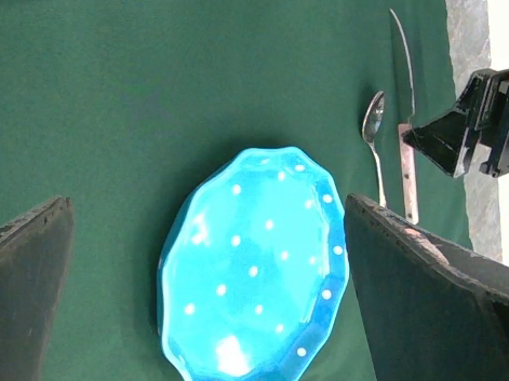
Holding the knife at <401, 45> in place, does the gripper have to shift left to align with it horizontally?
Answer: No
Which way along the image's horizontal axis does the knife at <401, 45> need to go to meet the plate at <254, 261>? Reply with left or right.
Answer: Left
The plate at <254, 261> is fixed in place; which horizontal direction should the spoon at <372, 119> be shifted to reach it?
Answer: Left
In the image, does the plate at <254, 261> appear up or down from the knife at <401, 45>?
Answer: Down
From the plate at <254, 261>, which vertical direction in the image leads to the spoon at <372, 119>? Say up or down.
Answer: Up
